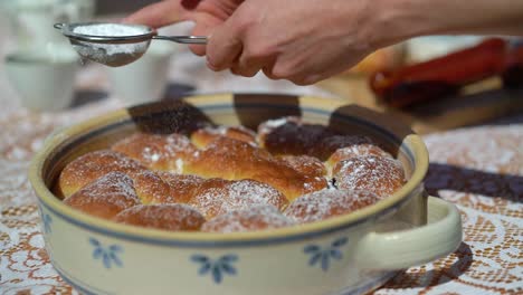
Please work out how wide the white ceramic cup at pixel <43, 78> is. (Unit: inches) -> Measured across, the white ceramic cup at pixel <43, 78> comes to 3.1 in.
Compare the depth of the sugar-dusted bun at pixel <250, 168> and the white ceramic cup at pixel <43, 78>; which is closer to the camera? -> Measured from the camera, the closer of the sugar-dusted bun at pixel <250, 168> and the white ceramic cup at pixel <43, 78> is the sugar-dusted bun.
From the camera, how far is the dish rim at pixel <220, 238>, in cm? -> In camera coordinates, the dish rim at pixel <220, 238> has a depth of 54.5 cm.
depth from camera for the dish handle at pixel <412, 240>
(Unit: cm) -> The range from the camera to the dish handle at pixel <412, 240> is 57.8 cm.
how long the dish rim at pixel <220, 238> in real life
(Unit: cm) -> The overall length of the dish rim at pixel <220, 238> works out to 24.7 cm.
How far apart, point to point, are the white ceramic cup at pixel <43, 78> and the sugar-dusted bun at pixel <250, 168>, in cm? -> The sugar-dusted bun at pixel <250, 168> lies at a distance from the white ceramic cup at pixel <43, 78> of about 36.3 cm.
